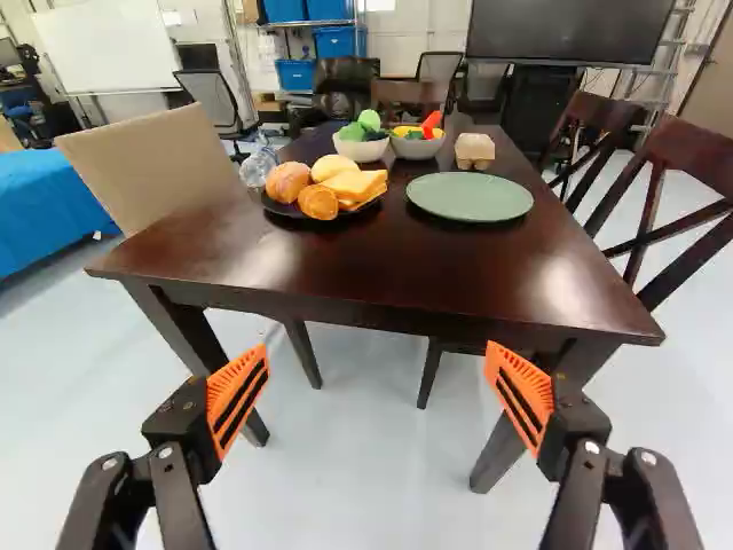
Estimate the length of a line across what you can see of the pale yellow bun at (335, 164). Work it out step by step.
Real span ≈ 9.8 cm
Opposite edges: (311, 172), (351, 160)
Apparent span = √((351 - 311)² + (172 - 160)²) = 42 px
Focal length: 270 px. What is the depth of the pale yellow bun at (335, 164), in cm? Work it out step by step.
Depth = focal length × real span / apparent span = 270 × 9.8 / 42 = 63.0 cm
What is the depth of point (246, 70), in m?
3.094
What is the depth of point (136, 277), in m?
0.383
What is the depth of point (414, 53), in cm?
336.7
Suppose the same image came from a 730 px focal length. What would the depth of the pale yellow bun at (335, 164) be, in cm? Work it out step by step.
Depth = focal length × real span / apparent span = 730 × 9.8 / 42 = 170.3 cm
